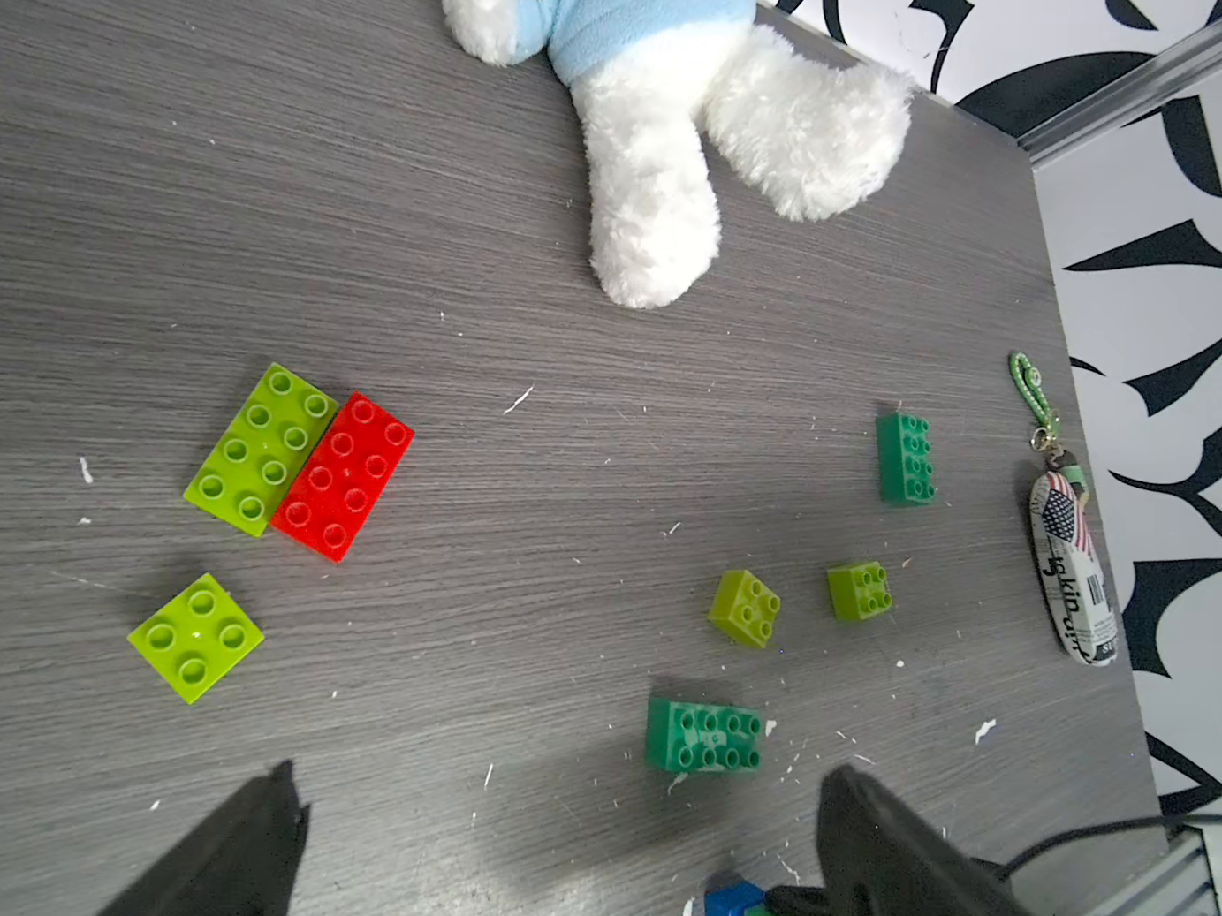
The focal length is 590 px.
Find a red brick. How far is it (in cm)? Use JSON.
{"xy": [342, 476], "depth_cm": 24.9}
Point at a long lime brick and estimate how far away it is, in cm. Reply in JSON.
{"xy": [261, 450], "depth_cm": 24.3}
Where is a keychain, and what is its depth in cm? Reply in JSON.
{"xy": [1067, 555], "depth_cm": 52.3}
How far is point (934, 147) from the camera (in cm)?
59.1
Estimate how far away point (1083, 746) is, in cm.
53.4
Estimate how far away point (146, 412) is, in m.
0.236
